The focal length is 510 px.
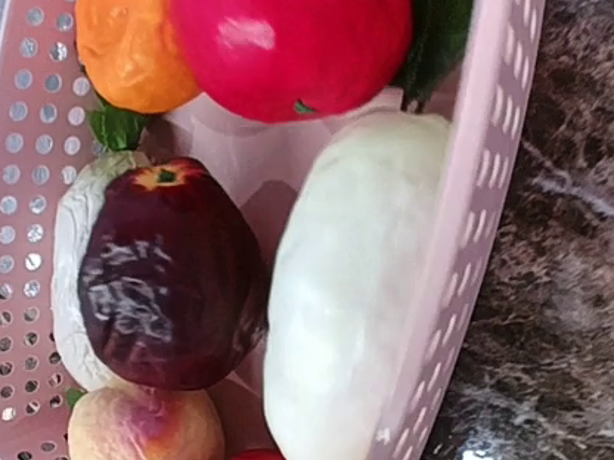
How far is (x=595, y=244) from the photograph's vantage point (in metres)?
0.146

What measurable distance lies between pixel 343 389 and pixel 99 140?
0.579 feet

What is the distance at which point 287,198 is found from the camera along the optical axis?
205mm

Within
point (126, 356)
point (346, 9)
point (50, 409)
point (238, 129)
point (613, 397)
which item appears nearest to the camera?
point (346, 9)

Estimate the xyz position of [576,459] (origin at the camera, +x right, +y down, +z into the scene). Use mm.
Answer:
(96, 80, 149)

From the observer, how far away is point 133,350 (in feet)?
0.549

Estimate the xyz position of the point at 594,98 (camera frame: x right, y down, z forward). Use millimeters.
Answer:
(93, -44, 143)

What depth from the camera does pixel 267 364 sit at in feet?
0.516

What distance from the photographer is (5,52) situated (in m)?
0.186

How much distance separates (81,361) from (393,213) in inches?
6.93

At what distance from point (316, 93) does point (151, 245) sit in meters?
0.071

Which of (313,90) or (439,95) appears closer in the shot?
(313,90)

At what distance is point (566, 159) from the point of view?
0.492 ft

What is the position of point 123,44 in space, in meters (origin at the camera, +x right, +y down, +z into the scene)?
(-0.069, -0.071, 0.175)

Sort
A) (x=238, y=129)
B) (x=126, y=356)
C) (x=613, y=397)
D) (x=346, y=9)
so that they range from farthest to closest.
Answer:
(x=238, y=129) → (x=126, y=356) → (x=613, y=397) → (x=346, y=9)

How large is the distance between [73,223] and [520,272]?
0.184 meters

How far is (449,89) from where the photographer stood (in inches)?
6.36

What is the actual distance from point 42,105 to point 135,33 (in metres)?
0.072

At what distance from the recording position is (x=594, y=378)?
0.147 metres

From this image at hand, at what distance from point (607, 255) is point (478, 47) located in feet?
0.322

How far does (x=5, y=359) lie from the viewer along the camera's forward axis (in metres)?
0.224

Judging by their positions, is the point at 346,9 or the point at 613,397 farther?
the point at 613,397

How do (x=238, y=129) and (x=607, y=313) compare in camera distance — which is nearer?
(x=607, y=313)
